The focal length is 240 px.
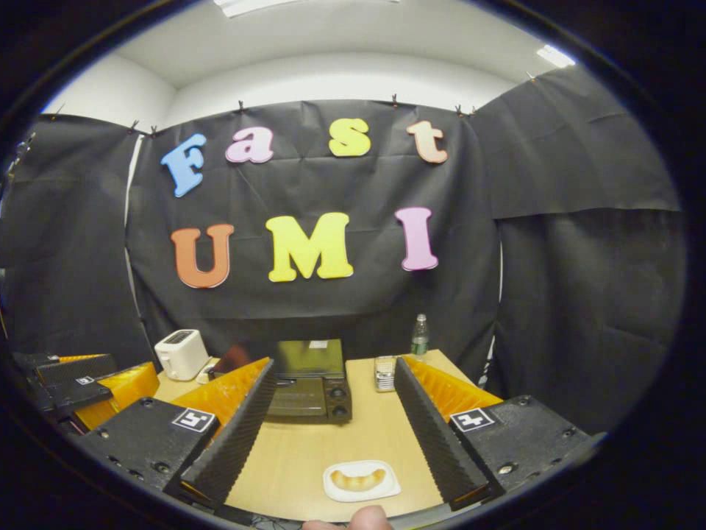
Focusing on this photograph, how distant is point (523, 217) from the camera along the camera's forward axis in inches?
33.53

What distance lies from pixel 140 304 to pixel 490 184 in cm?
185.3

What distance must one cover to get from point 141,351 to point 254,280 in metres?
0.694

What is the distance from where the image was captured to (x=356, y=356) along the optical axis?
39.56 inches

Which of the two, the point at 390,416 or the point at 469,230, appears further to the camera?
the point at 469,230

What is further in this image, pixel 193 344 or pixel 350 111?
pixel 350 111

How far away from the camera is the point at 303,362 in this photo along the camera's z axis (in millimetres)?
545

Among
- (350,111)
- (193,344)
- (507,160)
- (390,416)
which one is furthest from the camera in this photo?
(350,111)

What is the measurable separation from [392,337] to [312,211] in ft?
2.401

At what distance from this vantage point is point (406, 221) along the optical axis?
1.042 metres

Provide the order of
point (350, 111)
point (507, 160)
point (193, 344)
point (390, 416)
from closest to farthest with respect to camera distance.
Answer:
point (390, 416) → point (193, 344) → point (507, 160) → point (350, 111)

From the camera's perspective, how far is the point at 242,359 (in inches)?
21.07

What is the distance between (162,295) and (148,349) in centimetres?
31.8

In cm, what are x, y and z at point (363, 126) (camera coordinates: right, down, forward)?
(7.1, -80.1, 101.7)

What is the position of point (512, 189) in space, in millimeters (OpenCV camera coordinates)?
(781, -414, 894)

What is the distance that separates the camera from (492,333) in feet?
3.554

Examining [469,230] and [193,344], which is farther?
[469,230]

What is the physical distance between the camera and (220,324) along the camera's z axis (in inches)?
35.80

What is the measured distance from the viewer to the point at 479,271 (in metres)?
1.063

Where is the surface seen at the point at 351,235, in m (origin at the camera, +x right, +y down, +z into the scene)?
(-0.004, -0.143, 1.020)

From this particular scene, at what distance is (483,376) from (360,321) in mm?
885

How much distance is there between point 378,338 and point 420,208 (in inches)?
27.75

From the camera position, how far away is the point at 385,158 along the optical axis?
1.033 m
